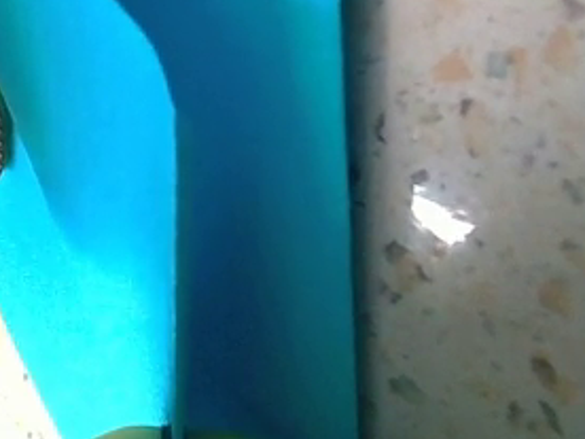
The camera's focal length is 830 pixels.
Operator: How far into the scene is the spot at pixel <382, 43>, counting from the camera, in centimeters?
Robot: 7.0
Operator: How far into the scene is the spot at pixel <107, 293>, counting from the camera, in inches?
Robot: 4.4
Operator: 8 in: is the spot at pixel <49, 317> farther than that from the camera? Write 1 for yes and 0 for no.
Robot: 0
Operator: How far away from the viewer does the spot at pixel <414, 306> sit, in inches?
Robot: 3.0
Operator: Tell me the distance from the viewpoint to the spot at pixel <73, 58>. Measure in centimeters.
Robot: 9.8
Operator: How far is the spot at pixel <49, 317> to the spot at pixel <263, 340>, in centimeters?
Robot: 5.6
